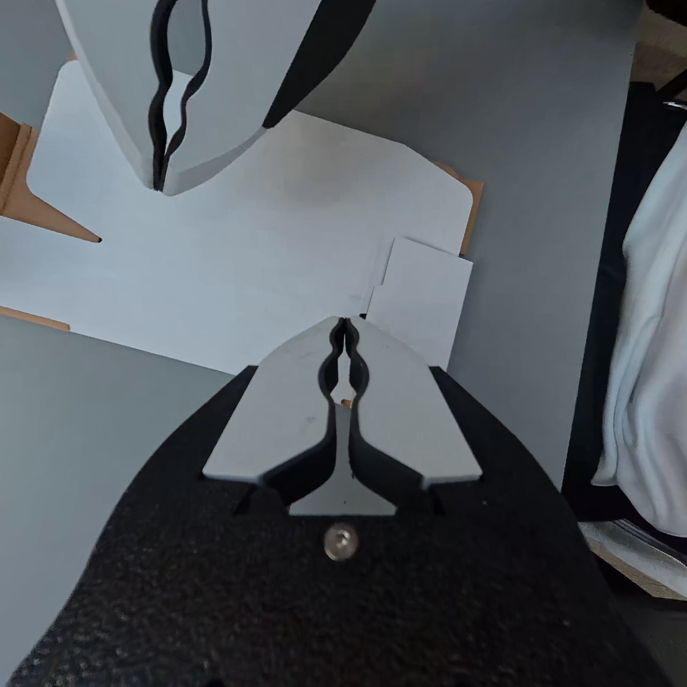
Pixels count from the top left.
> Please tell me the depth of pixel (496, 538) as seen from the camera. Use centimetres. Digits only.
5.3
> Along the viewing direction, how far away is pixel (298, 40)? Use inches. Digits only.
3.6
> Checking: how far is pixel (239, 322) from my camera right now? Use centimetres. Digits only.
16.5
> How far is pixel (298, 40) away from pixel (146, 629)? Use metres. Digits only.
0.147
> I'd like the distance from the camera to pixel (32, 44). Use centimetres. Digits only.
16.2
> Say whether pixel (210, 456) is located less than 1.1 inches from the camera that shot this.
No
